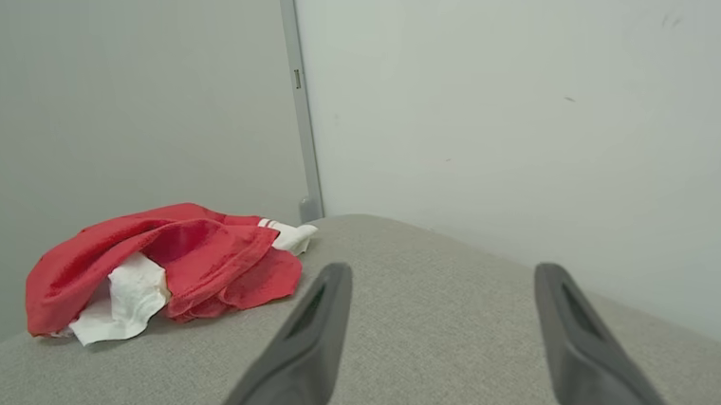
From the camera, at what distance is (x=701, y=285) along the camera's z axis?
0.469 meters

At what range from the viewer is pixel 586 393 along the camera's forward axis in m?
0.071

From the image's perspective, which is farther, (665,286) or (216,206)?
(216,206)

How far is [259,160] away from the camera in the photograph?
3.271 ft

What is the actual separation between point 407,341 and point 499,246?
380mm

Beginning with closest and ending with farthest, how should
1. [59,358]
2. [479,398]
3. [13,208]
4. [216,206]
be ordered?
[479,398]
[59,358]
[13,208]
[216,206]

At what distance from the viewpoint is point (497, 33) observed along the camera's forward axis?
2.033ft

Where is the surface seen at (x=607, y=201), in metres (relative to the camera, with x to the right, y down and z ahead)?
(0.308, -0.004, 0.543)

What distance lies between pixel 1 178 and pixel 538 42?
0.780 metres

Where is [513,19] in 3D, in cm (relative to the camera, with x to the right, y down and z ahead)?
(19.7, -23.7, 59.6)

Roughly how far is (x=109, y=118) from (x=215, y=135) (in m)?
0.171

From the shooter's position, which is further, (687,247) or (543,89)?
(543,89)

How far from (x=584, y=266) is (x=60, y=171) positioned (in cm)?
80.2

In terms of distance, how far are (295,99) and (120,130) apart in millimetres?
327

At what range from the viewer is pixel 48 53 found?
0.754 meters

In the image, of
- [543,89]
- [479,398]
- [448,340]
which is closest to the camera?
[479,398]

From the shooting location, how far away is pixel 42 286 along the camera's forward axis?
1.459 ft

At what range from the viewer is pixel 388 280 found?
18.74 inches

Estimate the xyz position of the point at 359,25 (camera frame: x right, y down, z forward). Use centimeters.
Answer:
(0.1, -30.5, 84.3)

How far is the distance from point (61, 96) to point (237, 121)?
274 millimetres

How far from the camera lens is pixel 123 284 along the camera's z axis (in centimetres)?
43.0

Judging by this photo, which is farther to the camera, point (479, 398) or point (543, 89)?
point (543, 89)

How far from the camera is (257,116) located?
96.8cm
